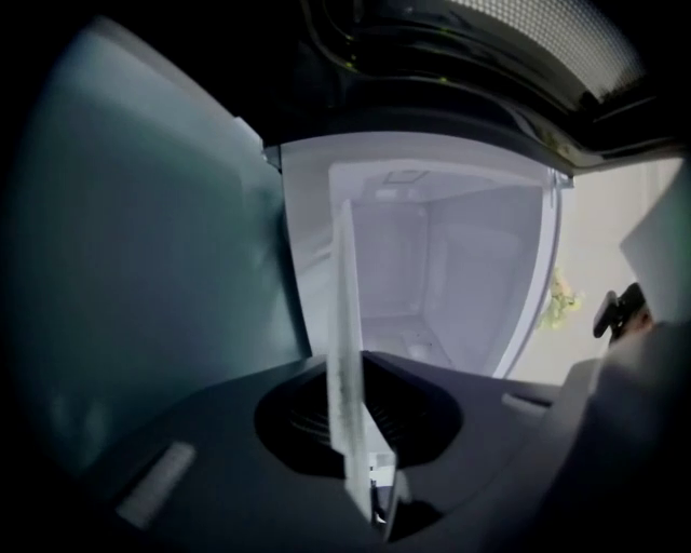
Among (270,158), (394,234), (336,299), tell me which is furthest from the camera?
(394,234)

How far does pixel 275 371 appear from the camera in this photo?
2.98 inches

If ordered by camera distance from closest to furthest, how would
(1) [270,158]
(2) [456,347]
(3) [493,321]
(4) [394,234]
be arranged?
(1) [270,158]
(3) [493,321]
(2) [456,347]
(4) [394,234]

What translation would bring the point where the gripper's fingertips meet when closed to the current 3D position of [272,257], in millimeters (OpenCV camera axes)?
(-57, -64, -11)

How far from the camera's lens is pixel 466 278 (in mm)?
214

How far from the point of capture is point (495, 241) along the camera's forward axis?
150 millimetres

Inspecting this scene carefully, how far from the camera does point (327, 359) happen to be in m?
0.095

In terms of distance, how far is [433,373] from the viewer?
6.7 cm

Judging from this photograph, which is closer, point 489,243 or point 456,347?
point 489,243

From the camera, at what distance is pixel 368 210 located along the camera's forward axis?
0.325m

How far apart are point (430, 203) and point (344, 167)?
0.295 m

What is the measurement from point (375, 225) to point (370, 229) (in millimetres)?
13

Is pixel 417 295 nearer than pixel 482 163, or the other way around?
pixel 482 163

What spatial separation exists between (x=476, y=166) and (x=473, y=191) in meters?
0.134

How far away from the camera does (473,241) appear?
19.3cm

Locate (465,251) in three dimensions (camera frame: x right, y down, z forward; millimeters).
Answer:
(177, -35, 214)

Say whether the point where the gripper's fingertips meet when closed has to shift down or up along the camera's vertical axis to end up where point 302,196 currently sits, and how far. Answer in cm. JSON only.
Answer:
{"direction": "up", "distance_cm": 9.8}

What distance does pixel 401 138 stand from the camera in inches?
2.70

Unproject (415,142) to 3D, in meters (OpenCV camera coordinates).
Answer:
(0.036, -0.071, 0.069)

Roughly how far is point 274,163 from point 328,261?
0.218ft

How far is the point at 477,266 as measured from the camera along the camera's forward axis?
0.187 meters

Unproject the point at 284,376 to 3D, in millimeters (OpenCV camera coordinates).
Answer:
(-32, 52, 71)

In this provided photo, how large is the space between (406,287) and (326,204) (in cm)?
32.9

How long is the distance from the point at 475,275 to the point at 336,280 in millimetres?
203

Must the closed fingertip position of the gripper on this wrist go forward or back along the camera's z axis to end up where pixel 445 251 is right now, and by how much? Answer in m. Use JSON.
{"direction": "forward", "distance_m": 0.168}

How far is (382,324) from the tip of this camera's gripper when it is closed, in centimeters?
27.2
